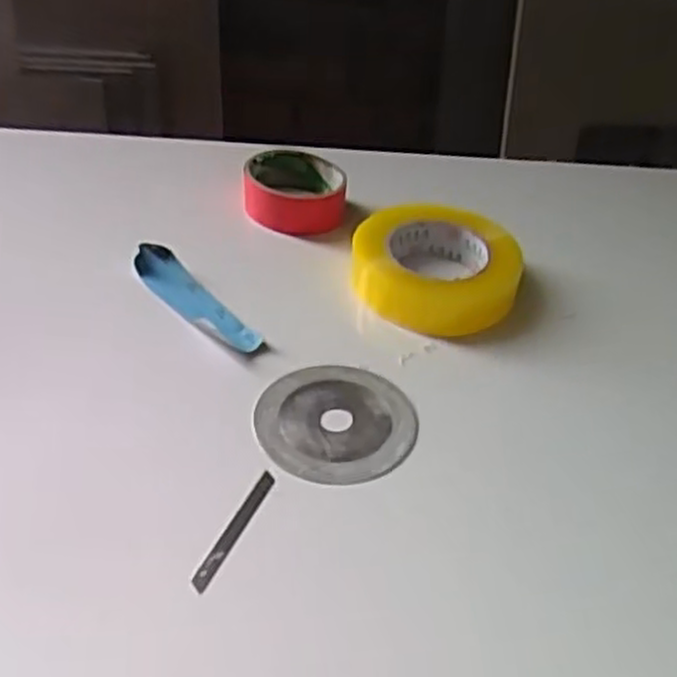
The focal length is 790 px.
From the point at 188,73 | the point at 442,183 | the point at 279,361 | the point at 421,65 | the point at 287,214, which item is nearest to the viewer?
the point at 279,361

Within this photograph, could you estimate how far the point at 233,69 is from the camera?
1.177m

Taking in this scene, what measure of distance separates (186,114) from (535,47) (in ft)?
3.035

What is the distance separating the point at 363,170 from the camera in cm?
79.2

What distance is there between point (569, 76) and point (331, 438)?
144.4 cm

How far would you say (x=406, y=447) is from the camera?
477 millimetres

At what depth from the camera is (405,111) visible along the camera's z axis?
1.228m

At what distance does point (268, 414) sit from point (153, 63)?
741mm

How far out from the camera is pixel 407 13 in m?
1.146

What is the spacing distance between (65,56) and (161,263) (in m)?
0.597

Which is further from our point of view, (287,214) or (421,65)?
(421,65)

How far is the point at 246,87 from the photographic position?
1.197 metres

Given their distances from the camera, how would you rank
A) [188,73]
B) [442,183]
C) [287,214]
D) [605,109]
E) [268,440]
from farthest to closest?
1. [605,109]
2. [188,73]
3. [442,183]
4. [287,214]
5. [268,440]

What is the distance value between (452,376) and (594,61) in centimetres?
129.2

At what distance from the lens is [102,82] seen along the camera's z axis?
104.4 cm

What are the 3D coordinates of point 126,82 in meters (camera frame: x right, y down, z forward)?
(-0.277, -0.339, 1.064)

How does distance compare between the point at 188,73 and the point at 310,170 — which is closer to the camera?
the point at 310,170

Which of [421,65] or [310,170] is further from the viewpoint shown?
[421,65]

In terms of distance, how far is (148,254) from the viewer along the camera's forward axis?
59.1 centimetres

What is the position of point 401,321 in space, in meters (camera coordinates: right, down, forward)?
(0.047, -0.012, 0.569)

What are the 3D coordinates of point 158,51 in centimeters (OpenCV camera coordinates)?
(-23.4, -37.8, 105.5)

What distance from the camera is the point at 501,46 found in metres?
1.745

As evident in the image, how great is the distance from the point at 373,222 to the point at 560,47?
1.256m
